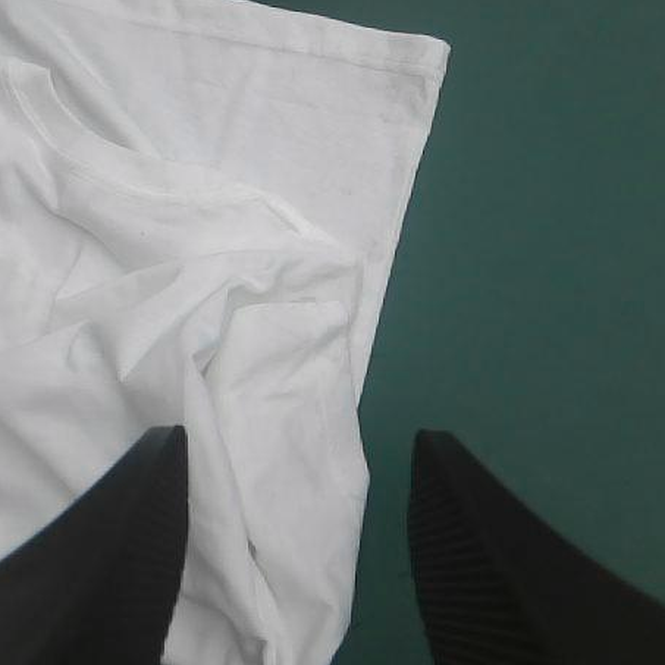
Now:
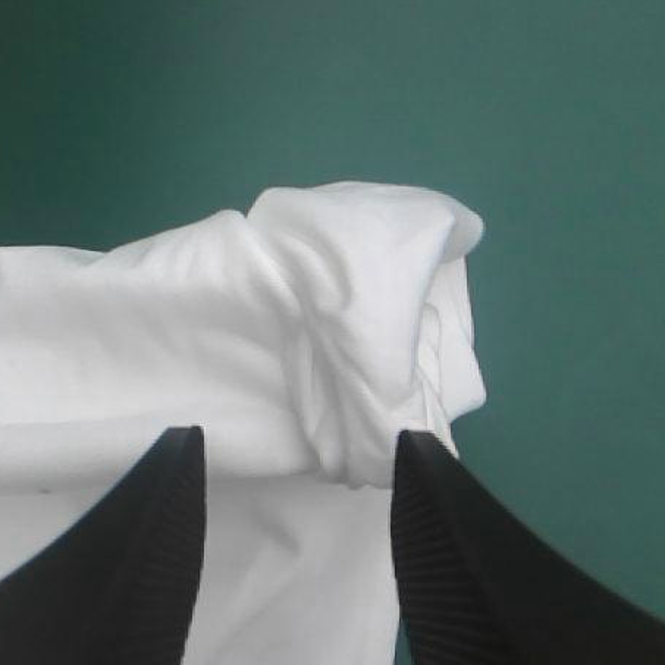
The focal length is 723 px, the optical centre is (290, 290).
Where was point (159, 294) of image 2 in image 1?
out of view
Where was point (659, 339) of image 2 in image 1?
[590, 25]
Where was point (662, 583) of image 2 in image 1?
[580, 154]
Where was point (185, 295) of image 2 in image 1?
out of view
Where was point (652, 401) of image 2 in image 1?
[583, 57]
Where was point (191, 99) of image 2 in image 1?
out of view
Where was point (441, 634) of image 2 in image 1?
on the gripper
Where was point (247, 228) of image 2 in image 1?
out of view
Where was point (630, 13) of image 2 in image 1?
out of view
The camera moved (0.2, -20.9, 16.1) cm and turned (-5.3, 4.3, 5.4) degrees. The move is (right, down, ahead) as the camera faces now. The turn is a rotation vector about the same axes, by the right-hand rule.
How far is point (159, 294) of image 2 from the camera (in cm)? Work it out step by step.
Same point in image 1: out of view, so can't triangulate
Depth by eye ≈ 18.1 cm
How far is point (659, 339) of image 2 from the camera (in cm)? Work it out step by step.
Same point in image 1: (590, 25)
Lens distortion: small
Without the rotation = (590, 25) rotated by (5.3, -4.3, -5.4) degrees = (510, -71)
Disparity in y = -71 − 339 = -410 px
Pixels from centre = -71 − 290 = -361 px
Depth = (focal length × move down − pixels from centre × move ahead) ÷ disparity = (723 × (-20.9) − (-361) × 16.1) ÷ (-410) = (-15110.7 − (-5812.1)) ÷ (-410) = -9298.6 ÷ (-410) = 22.7 cm
